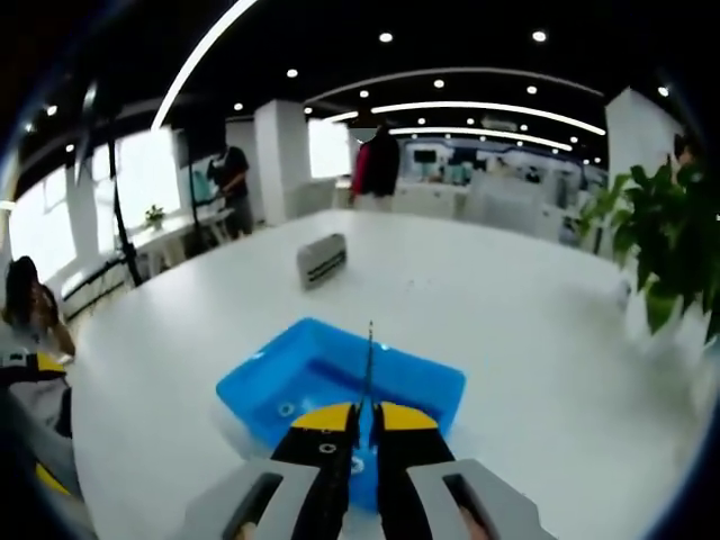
Give the depth of the container seen at [303, 378] relative to the camera. No need to be exact.
Roughly 23 cm from the viewpoint.

Give the depth of pixel [281, 343] relative to the camera. No need to be exact.
Roughly 22 cm from the viewpoint.

Give the depth of pixel [228, 466] relative to the camera. No need to be exact.
Roughly 14 cm from the viewpoint.

